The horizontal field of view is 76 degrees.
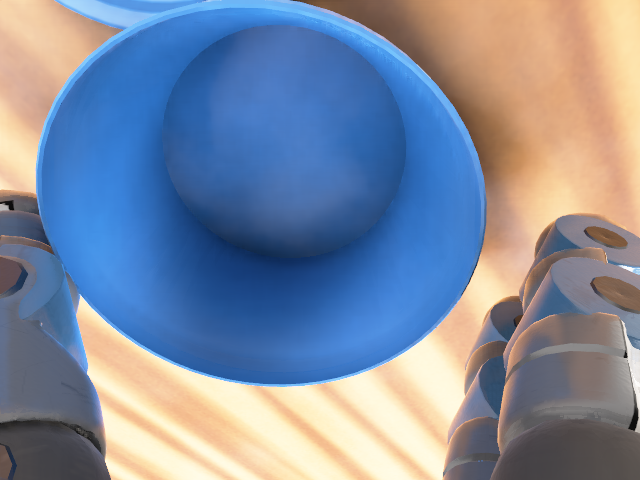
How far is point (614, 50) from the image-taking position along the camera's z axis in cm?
10.7

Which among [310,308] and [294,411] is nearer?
[310,308]

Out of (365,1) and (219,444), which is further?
(219,444)

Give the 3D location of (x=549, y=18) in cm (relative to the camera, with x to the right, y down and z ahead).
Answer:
(5.8, -5.6, 10.3)

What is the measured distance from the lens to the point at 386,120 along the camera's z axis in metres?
0.116

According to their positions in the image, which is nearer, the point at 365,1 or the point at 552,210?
the point at 365,1

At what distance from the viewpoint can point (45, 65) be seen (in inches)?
4.36

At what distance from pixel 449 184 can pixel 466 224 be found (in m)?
0.010

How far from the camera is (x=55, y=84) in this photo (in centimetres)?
11.3

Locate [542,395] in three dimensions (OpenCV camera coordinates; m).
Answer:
(0.030, 0.021, 0.056)

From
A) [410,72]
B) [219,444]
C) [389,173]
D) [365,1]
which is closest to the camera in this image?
[410,72]

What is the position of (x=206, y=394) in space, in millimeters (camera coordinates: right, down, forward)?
(-52, 71, 188)

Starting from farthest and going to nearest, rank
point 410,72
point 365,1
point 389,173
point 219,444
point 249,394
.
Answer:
1. point 219,444
2. point 249,394
3. point 389,173
4. point 365,1
5. point 410,72

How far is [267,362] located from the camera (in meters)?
0.113

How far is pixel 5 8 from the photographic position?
103mm

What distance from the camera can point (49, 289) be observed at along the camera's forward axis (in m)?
0.072

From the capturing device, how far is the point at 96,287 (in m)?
0.095

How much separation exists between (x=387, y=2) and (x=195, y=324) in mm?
98

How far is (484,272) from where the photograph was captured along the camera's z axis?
147 millimetres

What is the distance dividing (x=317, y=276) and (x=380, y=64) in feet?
0.223

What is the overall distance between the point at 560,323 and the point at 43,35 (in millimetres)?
136

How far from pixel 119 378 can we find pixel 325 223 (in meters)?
0.124

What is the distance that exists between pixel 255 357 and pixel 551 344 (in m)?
0.075
